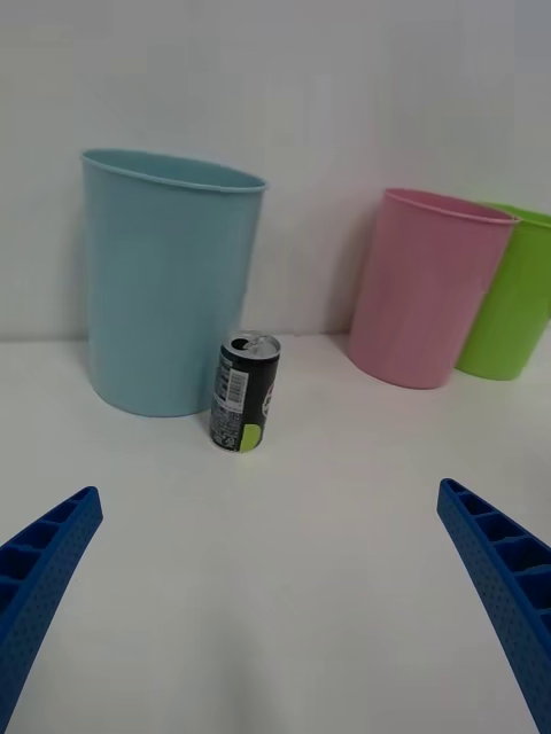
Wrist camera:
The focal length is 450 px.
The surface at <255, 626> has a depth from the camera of 10 in.
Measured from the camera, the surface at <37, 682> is 9 in away.
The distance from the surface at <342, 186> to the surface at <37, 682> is 22 in.
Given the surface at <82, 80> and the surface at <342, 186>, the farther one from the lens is the surface at <342, 186>.
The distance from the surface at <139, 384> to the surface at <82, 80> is 12 in.
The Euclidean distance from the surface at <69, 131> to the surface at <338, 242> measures 14 in.
